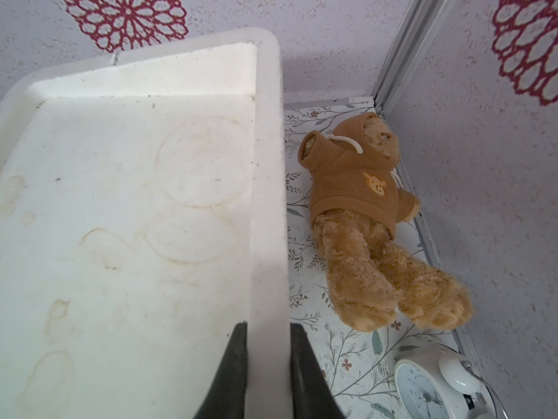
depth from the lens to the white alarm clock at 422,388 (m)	0.27
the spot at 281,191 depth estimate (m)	0.10
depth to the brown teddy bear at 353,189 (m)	0.31
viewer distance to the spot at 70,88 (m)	0.16
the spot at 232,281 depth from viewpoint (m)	0.11
